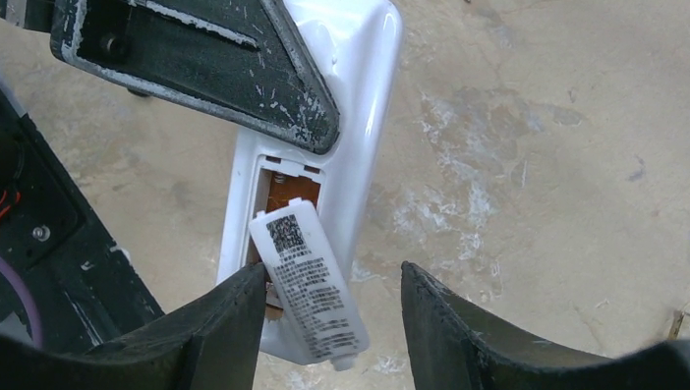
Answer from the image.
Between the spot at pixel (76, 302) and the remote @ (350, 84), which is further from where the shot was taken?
The spot at pixel (76, 302)
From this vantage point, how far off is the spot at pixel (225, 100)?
~0.129 m
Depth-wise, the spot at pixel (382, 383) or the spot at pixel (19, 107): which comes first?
The spot at pixel (382, 383)
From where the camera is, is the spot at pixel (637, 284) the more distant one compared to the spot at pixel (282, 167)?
Yes
